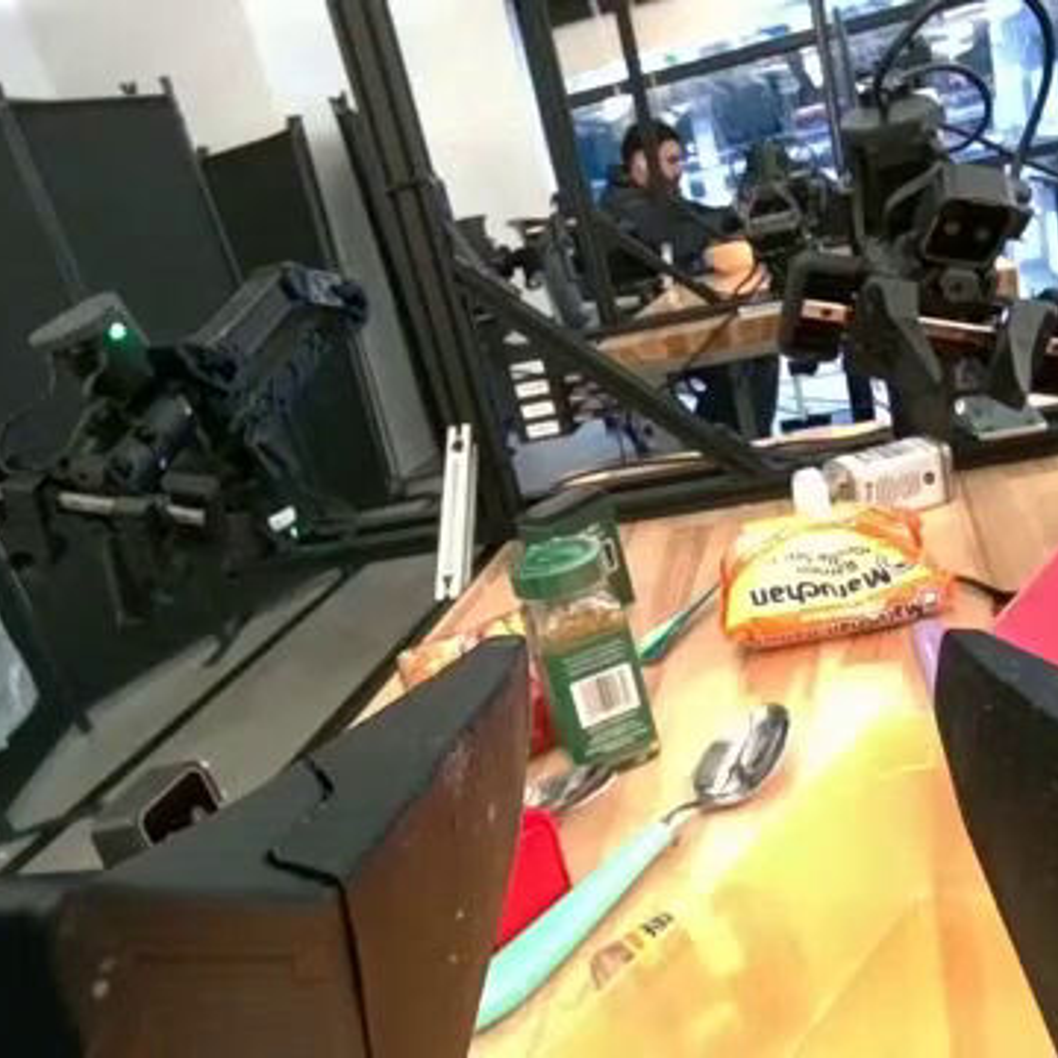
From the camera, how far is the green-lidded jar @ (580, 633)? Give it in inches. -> approximately 16.7 in
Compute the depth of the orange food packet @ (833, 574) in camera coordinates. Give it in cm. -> approximately 52.8 cm
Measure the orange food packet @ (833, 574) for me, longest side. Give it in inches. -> approximately 4.6 in
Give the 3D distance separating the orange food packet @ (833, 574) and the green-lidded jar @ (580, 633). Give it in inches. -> approximately 6.6 in
